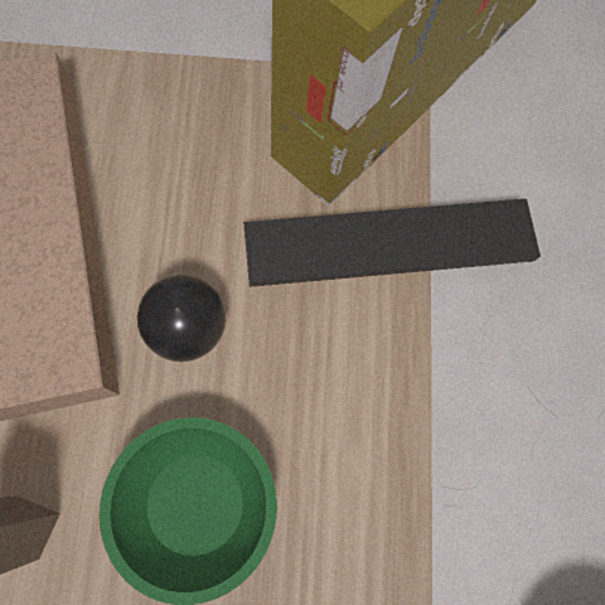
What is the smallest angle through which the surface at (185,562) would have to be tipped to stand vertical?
35°
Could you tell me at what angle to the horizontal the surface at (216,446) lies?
60°
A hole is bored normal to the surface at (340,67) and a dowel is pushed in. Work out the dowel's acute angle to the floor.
0°
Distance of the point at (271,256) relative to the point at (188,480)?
112 millimeters
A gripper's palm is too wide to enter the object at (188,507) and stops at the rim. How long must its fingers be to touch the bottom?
21 millimeters
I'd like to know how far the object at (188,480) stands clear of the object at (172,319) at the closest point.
25 millimeters
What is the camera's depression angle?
74°
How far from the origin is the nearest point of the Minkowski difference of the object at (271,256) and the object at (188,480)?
70 millimeters
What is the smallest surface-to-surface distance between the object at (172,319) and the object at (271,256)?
19 millimeters
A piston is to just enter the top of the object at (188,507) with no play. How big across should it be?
63 millimeters
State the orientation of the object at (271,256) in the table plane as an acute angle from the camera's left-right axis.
6°
